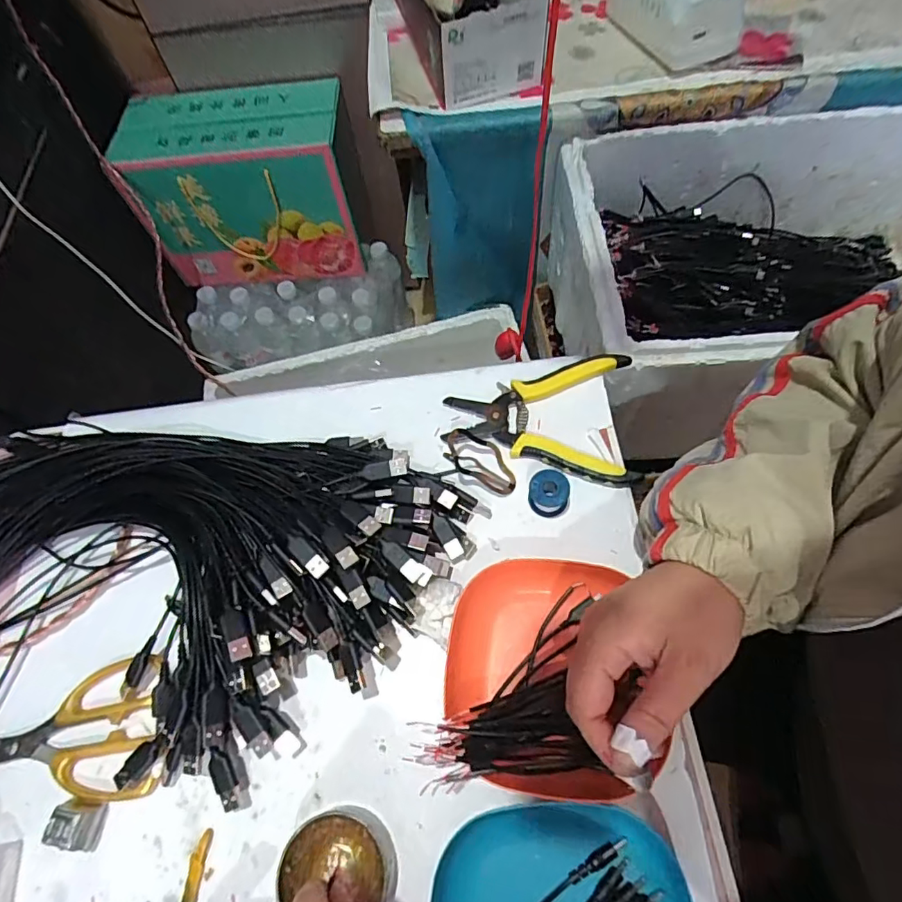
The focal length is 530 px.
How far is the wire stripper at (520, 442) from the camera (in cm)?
45.5
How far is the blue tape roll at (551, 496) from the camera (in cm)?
41.4
